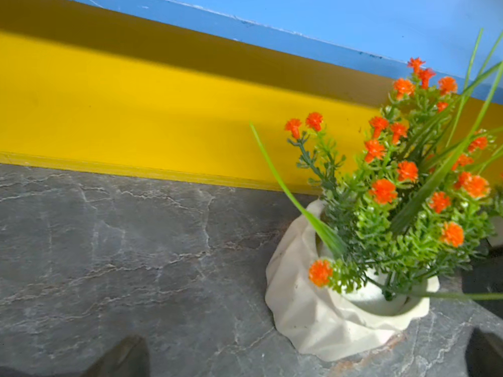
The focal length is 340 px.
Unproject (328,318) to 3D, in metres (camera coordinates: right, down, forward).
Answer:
(0.042, 0.065, 0.182)

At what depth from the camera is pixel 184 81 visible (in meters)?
0.308

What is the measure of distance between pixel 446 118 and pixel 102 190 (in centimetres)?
22.5

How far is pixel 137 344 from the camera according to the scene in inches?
4.20

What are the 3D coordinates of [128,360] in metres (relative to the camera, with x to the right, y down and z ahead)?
(-0.032, 0.043, 0.101)

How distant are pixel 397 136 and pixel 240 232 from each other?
15.7cm

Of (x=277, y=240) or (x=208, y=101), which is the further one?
(x=208, y=101)

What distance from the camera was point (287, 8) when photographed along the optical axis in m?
0.172

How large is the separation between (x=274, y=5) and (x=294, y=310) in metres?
0.160

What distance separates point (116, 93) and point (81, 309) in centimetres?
15.3

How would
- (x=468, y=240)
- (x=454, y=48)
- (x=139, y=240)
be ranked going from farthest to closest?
(x=139, y=240)
(x=454, y=48)
(x=468, y=240)

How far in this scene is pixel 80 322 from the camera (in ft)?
0.709

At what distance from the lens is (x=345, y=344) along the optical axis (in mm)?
191

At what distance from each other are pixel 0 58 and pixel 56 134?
0.249ft

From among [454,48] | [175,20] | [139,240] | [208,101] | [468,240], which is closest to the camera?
[468,240]

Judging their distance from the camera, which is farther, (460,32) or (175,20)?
(460,32)

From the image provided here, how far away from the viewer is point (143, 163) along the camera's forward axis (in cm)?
26.4

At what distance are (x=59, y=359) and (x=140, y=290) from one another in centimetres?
4.9

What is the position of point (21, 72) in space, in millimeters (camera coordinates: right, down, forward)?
(-168, -82, 274)

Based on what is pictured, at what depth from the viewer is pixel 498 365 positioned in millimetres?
67

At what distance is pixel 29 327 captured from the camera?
0.211 metres

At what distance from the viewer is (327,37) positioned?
16.7cm

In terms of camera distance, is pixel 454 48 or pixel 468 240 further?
pixel 454 48
